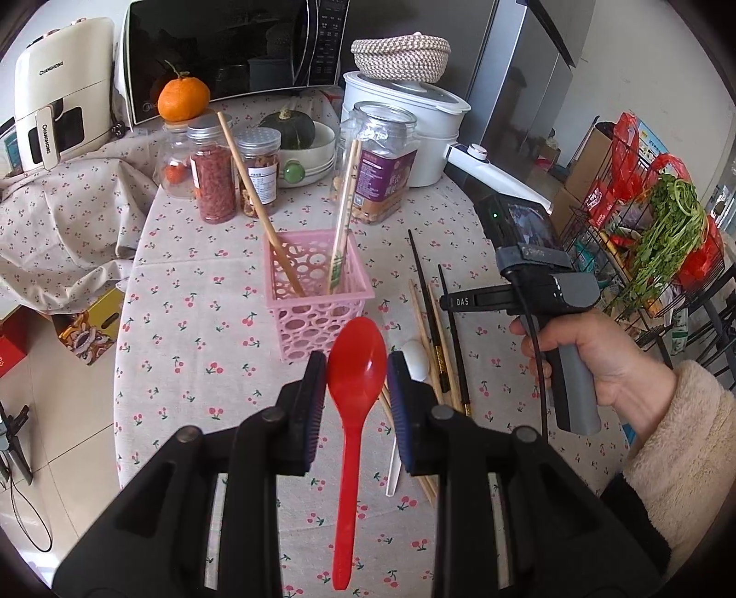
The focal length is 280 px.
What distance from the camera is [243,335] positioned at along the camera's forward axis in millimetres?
266

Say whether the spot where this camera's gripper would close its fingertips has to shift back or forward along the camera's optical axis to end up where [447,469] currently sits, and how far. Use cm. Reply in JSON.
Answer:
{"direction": "back", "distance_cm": 7.5}

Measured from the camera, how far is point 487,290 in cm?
20.2

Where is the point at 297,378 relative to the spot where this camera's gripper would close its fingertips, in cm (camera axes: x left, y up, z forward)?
(5.3, -4.8, 11.9)

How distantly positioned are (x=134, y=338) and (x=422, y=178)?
493 millimetres

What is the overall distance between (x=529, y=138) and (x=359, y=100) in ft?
2.515

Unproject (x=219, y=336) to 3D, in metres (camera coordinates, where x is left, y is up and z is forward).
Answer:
(0.137, -0.048, 0.260)

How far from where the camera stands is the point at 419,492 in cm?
19.4

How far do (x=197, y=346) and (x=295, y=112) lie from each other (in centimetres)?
38.3

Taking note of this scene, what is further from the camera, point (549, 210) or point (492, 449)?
point (549, 210)

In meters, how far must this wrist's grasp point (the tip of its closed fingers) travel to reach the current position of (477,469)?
0.083

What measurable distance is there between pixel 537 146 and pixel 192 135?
1.234 metres

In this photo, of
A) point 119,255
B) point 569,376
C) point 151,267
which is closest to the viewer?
point 569,376

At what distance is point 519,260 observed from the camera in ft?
0.596

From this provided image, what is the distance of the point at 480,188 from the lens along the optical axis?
0.695 m

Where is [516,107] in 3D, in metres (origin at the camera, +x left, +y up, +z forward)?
(-0.413, 0.465, 0.525)

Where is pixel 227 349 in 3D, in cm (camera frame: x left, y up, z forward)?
(12.6, -5.9, 25.4)

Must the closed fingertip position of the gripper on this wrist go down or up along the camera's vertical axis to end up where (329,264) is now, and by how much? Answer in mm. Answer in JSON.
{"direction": "up", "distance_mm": 58}

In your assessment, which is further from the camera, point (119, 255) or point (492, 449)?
point (119, 255)

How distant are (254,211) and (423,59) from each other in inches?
14.00

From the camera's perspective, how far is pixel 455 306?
23.4cm

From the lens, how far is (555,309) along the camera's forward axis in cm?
15.4

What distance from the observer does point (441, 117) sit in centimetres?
36.5

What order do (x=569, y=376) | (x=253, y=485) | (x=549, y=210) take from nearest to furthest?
(x=253, y=485) < (x=569, y=376) < (x=549, y=210)

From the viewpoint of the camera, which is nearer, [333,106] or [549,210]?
[549,210]

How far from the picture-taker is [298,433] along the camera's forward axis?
0.072 m

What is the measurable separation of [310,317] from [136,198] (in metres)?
0.469
